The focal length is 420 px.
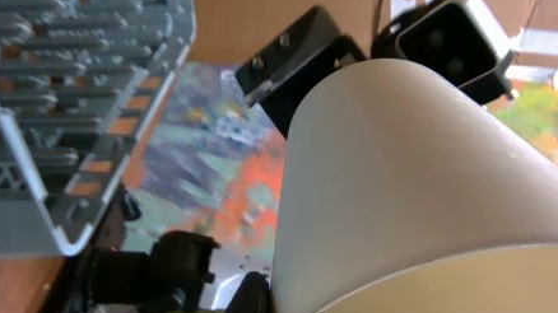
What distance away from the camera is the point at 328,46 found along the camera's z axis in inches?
8.71

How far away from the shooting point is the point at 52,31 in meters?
0.425

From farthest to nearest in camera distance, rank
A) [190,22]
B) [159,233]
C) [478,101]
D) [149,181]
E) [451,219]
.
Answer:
[159,233], [149,181], [190,22], [478,101], [451,219]

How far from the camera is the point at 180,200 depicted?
3.711 ft

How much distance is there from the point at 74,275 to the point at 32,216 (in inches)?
8.30

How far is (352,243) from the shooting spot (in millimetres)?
68

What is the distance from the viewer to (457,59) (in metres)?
0.218

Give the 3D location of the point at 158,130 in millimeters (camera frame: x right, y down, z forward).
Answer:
(-291, -64, 997)

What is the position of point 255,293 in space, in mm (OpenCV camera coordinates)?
(-5, 26, 80)

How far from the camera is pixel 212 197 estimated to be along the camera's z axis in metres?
1.122

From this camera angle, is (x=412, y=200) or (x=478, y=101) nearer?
(x=412, y=200)

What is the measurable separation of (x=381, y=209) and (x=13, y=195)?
28.2cm

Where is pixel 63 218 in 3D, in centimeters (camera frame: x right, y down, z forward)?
(-17.5, 5.0, 33.4)

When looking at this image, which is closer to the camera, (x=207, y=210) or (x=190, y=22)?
(x=190, y=22)

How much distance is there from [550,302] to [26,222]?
0.989ft

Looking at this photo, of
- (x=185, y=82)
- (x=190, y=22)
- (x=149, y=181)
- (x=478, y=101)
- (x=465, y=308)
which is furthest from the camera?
(x=149, y=181)

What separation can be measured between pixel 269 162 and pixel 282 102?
809 mm

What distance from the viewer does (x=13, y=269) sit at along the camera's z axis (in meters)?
0.388

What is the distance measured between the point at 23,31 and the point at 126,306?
1.045 ft

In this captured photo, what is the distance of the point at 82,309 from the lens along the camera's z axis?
18.33 inches

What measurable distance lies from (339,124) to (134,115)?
40.2cm

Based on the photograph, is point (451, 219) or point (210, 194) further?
point (210, 194)

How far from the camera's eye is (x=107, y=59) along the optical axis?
1.633 ft
